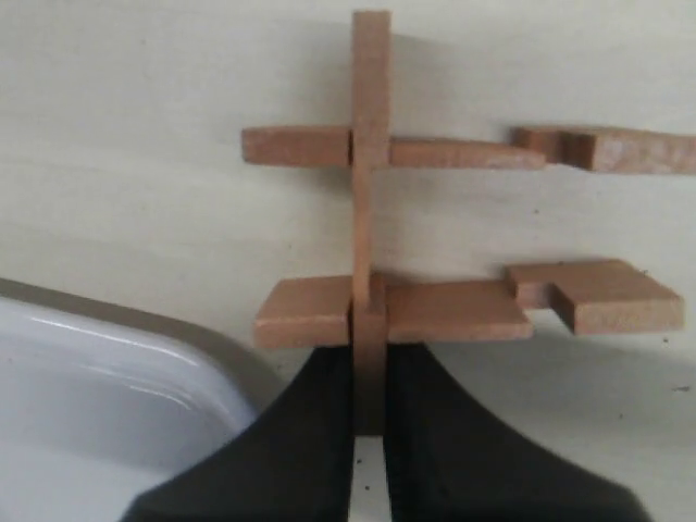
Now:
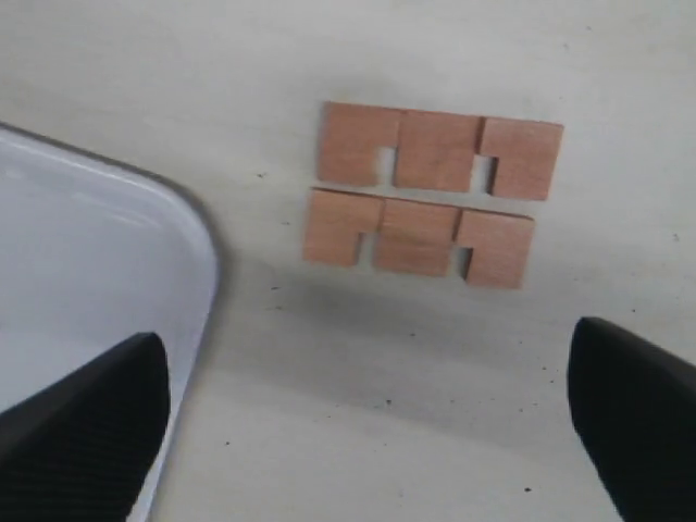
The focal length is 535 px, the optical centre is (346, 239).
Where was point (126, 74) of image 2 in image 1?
[126, 187]
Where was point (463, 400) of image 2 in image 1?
out of view
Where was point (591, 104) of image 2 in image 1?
out of view
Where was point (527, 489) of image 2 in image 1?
out of view
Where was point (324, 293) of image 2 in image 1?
hidden
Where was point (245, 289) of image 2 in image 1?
hidden
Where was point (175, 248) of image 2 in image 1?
[212, 421]
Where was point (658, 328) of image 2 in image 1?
out of view
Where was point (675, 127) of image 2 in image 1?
out of view
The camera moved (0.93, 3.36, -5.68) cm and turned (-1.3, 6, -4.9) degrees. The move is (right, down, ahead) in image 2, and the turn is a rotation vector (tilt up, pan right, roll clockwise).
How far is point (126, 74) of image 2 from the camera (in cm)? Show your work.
Match in image 1: (126, 187)
Lens distortion: small
With the camera's turn undone = (126, 187) rotated by (1.3, -6, 4.9) degrees = (63, 150)
Shift in y = 150 - 74 = 76 px
Pixels from centre = 150 - 239 = -89 px
Depth = (focal length × move down - pixels from centre × move ahead) / shift = (535 × 3.36 - (-89) × (-5.68)) / 76 = (1797.6 - 505.52) / 76 = 1292.08 / 76 = 17.0 cm
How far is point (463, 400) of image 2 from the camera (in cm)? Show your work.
Match in image 1: out of view, so can't triangulate
Depth by eye ≈ 19.8 cm
